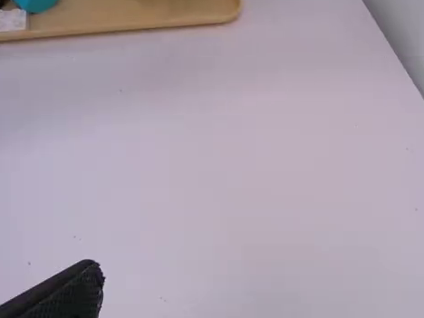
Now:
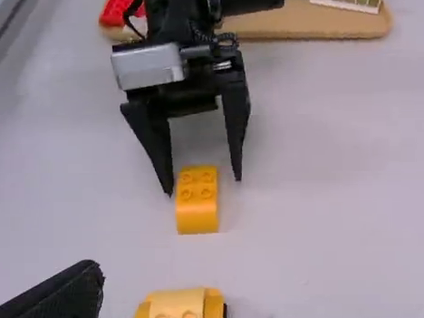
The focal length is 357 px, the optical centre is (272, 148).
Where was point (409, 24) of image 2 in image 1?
[261, 2]
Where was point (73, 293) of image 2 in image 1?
on the gripper
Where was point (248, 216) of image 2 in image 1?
[98, 246]
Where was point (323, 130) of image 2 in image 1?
[172, 139]
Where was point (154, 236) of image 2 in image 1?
out of view
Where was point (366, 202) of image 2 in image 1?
[214, 210]
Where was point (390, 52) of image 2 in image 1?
[240, 38]
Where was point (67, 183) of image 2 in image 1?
out of view
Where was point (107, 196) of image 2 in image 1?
out of view
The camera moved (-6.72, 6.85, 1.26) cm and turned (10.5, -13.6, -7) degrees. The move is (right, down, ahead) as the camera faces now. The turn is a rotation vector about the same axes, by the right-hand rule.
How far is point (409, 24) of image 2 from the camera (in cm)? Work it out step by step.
In image 1: (261, 2)
Lens distortion: small
Without the rotation = (261, 2) rotated by (-10.5, 13.6, 7) degrees = (359, 76)
Disparity in y = 76 − 24 = 52 px
Pixels from centre = 76 − 148 = -72 px
Depth = (focal length × move down − pixels from centre × move ahead) / disparity = (357 × 6.85 − (-72) × 1.26) / 52 = (2445.45 − (-90.72)) / 52 = 2536.17 / 52 = 48.8 cm
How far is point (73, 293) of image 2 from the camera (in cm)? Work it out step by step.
In image 1: it moves with the camera, so can't triangulate
Estimated depth ≈ 8.2 cm
